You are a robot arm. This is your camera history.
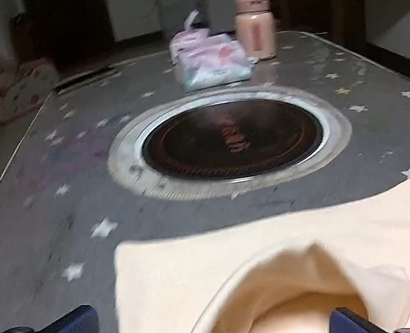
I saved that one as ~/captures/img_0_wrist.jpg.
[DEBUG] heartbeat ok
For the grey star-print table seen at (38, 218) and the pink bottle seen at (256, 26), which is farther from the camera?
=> The pink bottle
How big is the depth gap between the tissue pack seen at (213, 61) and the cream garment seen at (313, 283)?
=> 438 mm
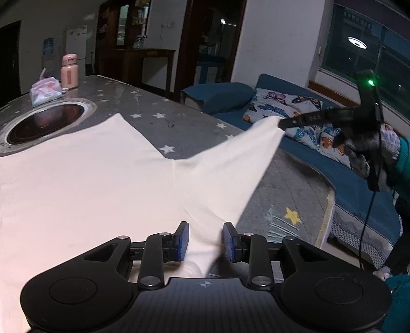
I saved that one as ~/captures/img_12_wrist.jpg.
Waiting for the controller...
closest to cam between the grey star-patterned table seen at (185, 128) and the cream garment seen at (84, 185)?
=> The cream garment
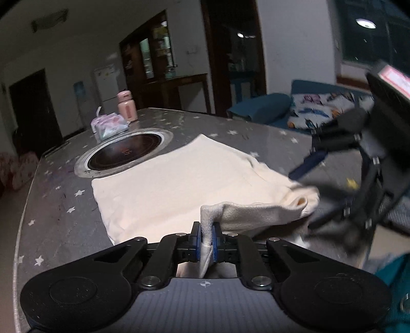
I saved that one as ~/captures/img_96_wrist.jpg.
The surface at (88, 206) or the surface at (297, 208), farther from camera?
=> The surface at (88, 206)
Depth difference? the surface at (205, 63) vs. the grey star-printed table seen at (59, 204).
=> 1993 mm
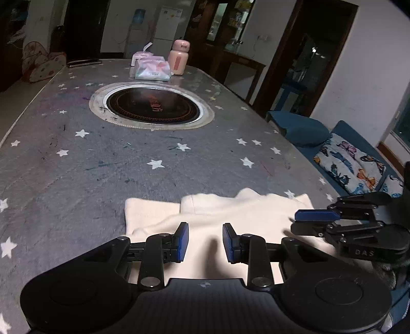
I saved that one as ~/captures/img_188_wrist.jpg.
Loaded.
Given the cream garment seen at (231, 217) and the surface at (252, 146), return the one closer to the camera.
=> The cream garment seen at (231, 217)
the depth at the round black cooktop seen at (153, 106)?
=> 417 mm
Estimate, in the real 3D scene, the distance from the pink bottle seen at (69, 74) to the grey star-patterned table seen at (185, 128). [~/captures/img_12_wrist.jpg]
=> 609 mm
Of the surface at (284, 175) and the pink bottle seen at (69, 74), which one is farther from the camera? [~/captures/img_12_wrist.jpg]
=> The pink bottle seen at (69, 74)
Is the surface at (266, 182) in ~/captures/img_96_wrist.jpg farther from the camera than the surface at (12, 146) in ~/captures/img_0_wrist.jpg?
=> Nope
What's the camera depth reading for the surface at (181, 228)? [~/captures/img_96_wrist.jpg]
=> 208 mm
